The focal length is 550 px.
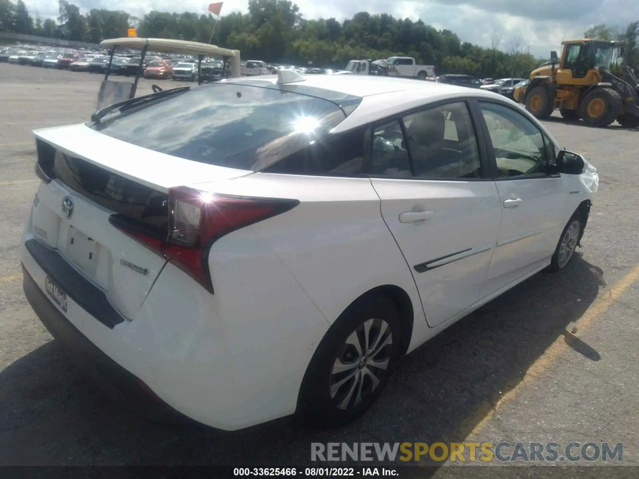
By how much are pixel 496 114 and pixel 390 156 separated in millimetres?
1360

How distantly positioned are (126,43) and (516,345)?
664 cm

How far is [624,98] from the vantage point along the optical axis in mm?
19344

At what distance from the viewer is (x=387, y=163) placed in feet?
9.23

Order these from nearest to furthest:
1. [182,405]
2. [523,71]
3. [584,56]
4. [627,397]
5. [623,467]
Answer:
[182,405] → [623,467] → [627,397] → [584,56] → [523,71]

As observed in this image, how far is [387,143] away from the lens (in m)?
2.82

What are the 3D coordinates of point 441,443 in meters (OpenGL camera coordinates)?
(0.62, -1.04, -2.78)

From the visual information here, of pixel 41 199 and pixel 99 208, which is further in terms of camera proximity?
pixel 41 199

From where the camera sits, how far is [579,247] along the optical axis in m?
5.77

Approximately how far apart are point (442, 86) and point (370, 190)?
1386mm

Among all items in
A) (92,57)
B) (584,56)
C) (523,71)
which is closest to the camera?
(584,56)

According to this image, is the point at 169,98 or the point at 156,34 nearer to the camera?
the point at 169,98

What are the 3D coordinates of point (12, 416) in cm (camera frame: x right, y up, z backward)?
(-153, -88, -272)

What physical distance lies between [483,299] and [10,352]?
2.96m

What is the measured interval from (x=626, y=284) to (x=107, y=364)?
14.8 ft

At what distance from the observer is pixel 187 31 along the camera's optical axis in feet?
236

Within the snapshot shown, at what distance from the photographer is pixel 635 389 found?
3336 millimetres

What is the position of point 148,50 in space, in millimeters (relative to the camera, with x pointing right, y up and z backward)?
(-2501, 2759, -7977)

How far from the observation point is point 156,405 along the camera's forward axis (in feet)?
7.00

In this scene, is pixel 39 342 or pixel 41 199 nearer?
pixel 41 199

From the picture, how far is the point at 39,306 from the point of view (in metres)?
2.72

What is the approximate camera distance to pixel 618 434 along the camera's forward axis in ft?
9.57

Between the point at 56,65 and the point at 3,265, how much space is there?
54.1 meters
